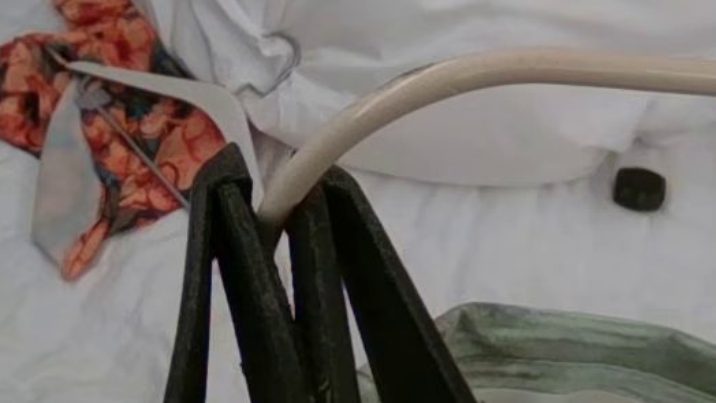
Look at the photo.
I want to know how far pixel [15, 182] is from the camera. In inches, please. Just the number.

41.4

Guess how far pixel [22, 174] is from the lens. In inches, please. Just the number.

41.7

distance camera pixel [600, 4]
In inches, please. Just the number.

38.5

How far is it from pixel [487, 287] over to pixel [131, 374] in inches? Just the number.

15.8

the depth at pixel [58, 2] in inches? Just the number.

48.0

